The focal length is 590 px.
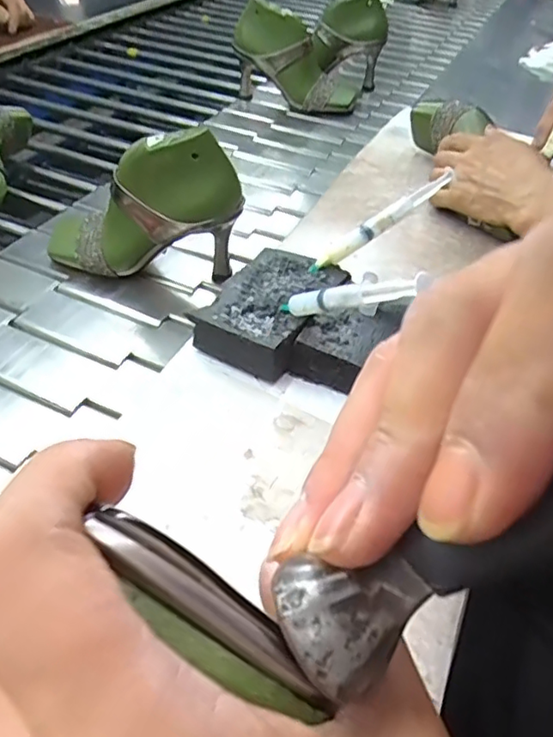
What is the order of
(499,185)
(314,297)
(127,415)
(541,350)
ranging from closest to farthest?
(541,350), (314,297), (127,415), (499,185)

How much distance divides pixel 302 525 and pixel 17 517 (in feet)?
0.190

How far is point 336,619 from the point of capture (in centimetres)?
10.7

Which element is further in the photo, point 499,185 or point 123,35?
point 123,35

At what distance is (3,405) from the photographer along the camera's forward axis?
0.492 meters

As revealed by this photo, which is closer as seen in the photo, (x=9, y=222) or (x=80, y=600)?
(x=80, y=600)

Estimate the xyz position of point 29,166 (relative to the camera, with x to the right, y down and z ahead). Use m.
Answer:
(-0.339, -0.278, 0.812)

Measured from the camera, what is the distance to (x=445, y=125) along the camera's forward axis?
716mm

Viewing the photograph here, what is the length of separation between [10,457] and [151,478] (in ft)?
0.432

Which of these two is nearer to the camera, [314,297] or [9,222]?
[314,297]

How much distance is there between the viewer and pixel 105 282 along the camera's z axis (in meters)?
0.626

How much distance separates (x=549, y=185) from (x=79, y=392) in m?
0.477

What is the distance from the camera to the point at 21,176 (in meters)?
0.797

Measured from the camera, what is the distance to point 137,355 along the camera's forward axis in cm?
54.5

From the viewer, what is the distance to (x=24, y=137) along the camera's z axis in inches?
31.43

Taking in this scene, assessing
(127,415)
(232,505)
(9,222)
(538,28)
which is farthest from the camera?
(538,28)

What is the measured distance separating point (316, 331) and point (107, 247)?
0.871 ft

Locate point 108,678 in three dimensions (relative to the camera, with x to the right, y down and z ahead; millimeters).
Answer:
(-25, 47, 89)

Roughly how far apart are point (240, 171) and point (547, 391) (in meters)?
0.837

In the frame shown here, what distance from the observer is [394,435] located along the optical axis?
11.2 centimetres

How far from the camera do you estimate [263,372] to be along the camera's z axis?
1.452ft

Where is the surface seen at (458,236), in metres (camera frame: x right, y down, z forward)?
(0.196, -0.142, 0.636)

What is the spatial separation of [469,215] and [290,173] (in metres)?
0.312
